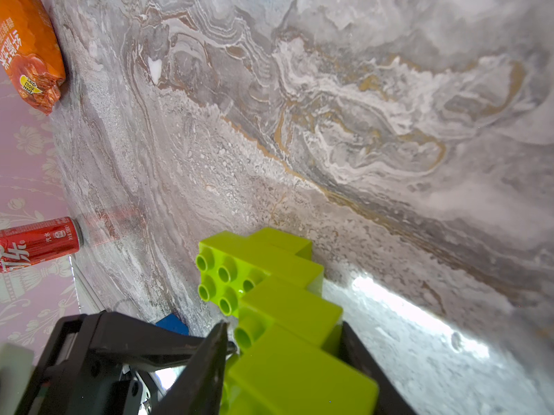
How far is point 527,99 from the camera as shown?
70 millimetres

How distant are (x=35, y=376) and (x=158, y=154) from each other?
15.5cm

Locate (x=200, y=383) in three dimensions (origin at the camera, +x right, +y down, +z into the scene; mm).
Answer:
(-23, 49, 70)

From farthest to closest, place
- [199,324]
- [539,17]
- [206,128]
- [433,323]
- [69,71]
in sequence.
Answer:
1. [69,71]
2. [199,324]
3. [206,128]
4. [433,323]
5. [539,17]

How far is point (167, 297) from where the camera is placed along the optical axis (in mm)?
264

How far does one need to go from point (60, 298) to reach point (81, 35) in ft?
1.99

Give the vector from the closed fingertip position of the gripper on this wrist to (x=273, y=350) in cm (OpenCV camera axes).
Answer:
(-0.2, -0.9, -2.6)

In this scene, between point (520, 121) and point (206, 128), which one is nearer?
point (520, 121)

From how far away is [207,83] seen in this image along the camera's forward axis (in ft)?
0.50

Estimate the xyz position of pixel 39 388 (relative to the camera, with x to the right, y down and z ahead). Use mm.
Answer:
(-122, 87, 122)

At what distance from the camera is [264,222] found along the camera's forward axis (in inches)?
5.82

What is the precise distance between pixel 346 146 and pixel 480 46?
5.2 centimetres

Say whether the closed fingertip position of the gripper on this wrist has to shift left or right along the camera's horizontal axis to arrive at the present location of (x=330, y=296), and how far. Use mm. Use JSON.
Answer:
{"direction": "right", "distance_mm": 29}

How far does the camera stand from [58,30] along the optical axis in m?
0.30

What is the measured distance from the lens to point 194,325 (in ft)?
0.78

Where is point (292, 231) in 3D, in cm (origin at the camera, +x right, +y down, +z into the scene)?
(0.9, 1.3, 13.6)

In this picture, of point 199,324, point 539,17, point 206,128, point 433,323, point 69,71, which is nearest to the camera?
point 539,17

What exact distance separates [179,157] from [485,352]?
20.9 centimetres

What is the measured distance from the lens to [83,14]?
24.4 centimetres

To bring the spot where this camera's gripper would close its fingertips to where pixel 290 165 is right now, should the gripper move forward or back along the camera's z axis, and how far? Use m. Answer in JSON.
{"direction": "forward", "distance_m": 0.031}

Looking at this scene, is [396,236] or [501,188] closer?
[501,188]

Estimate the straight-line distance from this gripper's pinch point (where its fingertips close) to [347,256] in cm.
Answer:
4.9

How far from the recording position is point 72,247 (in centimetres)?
43.5

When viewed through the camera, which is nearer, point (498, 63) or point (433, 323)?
point (498, 63)

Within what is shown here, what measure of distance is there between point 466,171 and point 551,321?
0.174 feet

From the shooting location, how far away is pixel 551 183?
2.79 inches
